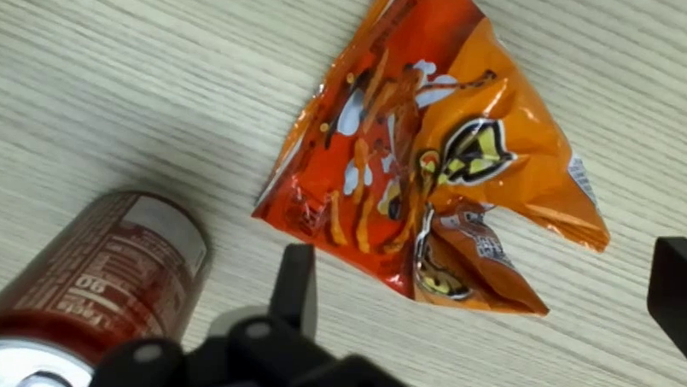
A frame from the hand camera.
**Where along the depth axis is pixel (109,301), counting from the camera, in cm? Leave out the unit.**
18.0

**depth of the crumpled orange-red snack bag near (370,177)
In cm, please. Leave out the unit.**
21.0

**Give the depth of pixel (491,110) relative to the camera. In cm, please. Leave out the unit.**
18.5

**Pixel (513,29) nearer to the lens than the dark red soda can near (106,269)? Write 1 for yes and 0 for no.**
0

**Order pixel (547,25) and pixel (473,361) by distance to the camera: which is closest?**
pixel (547,25)

**distance from camera to pixel (172,208), in cm? Leave out the unit.**
24.4

**Please tell me the depth of pixel (397,308) as seen from the camera. In cm, please. Leave out the unit.**
27.4

